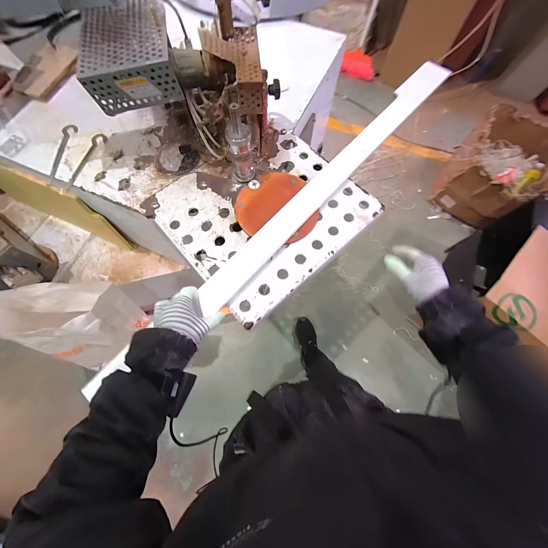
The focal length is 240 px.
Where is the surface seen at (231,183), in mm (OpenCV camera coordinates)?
(-107, -227, 605)

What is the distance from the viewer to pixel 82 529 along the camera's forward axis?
0.751 feet

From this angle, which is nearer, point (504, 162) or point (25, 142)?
point (25, 142)

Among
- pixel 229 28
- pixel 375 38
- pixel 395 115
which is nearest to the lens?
pixel 229 28

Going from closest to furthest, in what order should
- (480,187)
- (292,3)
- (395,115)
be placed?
1. (395,115)
2. (292,3)
3. (480,187)

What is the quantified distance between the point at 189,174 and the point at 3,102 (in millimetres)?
655

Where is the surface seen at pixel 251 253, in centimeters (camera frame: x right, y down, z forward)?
(-5.1, -4.5, 53.6)

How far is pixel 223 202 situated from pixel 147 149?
0.281m

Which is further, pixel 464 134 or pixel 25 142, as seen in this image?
pixel 464 134

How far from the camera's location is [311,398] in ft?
1.522

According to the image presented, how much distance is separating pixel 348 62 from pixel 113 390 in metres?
2.581

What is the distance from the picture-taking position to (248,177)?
61.3cm

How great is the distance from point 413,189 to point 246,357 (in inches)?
59.37

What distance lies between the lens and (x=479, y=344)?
0.357 metres

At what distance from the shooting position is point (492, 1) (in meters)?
1.339

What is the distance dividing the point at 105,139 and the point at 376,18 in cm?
237.3

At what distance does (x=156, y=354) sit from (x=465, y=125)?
2225mm

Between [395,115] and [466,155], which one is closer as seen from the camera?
[395,115]

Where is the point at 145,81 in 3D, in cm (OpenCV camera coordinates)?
(-24.4, -36.6, 45.6)

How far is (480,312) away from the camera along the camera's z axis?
1.242 ft

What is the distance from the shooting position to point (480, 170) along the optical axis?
4.101 feet

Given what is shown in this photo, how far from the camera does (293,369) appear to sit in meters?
1.283

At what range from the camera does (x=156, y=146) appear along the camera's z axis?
653 millimetres
